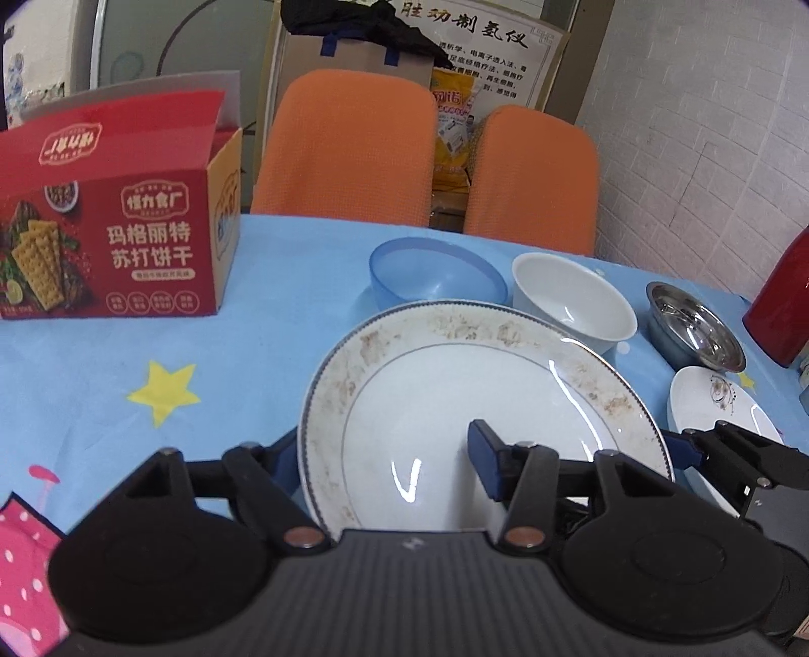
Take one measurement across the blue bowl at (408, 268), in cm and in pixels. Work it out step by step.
True size ~ 9.5 cm
Edges: (370, 274), (495, 269)
Size in the image = sqrt((495 - 370)**2 + (274 - 269)**2) = 125 px
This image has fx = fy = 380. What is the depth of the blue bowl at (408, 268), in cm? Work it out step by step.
Depth = focal length * true size / size in the image = 380 * 9.5 / 125 = 28.9 cm
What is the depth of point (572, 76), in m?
1.011
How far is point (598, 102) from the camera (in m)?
0.993
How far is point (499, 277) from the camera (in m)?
0.274
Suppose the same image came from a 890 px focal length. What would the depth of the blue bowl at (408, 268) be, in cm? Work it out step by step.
Depth = focal length * true size / size in the image = 890 * 9.5 / 125 = 67.6 cm
